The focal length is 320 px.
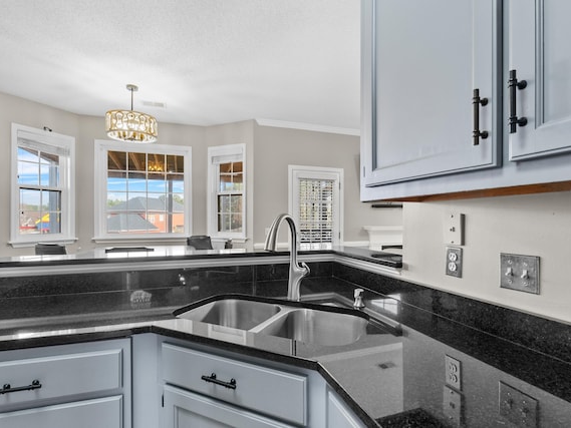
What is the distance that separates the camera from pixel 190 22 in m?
2.53

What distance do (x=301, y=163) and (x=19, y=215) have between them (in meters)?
3.81

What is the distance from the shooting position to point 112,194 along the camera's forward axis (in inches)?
193

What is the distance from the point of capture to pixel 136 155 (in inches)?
198

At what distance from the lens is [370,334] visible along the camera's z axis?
1.03 metres

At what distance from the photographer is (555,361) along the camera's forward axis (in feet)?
2.59

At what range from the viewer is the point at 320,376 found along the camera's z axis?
2.74ft

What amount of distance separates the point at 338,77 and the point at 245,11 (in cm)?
140

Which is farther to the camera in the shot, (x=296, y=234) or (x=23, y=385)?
(x=296, y=234)

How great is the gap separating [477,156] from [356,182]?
192 inches

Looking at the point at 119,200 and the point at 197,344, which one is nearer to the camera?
the point at 197,344

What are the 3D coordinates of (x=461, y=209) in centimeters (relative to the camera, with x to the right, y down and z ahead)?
(59, -1, 109)

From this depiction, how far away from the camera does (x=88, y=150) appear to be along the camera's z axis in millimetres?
4761

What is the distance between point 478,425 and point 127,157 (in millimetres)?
5356

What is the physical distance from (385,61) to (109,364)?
1.31 metres

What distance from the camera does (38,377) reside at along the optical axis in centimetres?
100

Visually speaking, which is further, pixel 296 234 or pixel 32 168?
pixel 32 168

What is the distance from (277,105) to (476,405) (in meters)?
4.22

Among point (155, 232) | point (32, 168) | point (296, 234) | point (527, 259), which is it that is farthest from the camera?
point (155, 232)

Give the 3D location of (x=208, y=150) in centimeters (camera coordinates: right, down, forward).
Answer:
(-125, -102, 526)

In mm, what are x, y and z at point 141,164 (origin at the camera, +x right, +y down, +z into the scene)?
(-2224, -763, 5053)

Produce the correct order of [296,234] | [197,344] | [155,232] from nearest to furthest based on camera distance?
[197,344] → [296,234] → [155,232]

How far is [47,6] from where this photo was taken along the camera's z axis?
7.68ft
